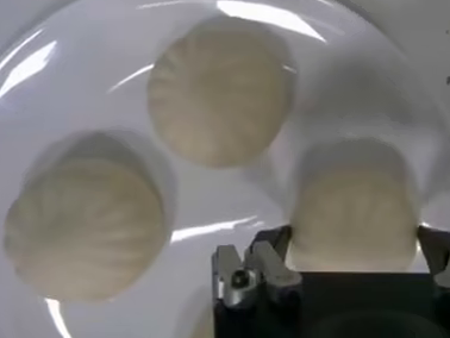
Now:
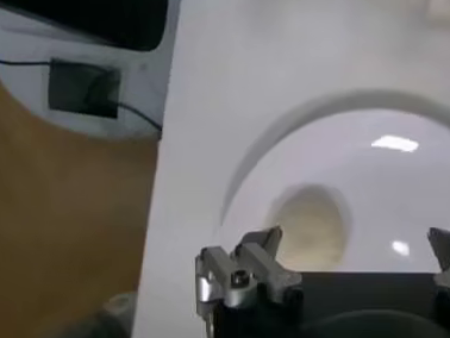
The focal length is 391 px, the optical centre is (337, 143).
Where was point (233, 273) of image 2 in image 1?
on the gripper
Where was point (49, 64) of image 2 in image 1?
out of view
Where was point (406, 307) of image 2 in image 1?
on the gripper
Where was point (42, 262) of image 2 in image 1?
out of view
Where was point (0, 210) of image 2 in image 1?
out of view
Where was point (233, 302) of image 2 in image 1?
on the gripper
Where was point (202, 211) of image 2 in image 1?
out of view
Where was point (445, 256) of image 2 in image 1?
on the gripper
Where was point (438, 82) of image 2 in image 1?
out of view
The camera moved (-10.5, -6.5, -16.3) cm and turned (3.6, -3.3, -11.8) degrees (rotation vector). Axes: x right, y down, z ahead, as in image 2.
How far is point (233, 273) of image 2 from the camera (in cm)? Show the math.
Match in image 1: it moves with the camera, so can't triangulate
Depth by eye ≈ 14.7 cm
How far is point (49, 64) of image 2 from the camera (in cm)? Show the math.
Match in image 1: out of view, so can't triangulate
Depth by eye ≈ 92.7 cm
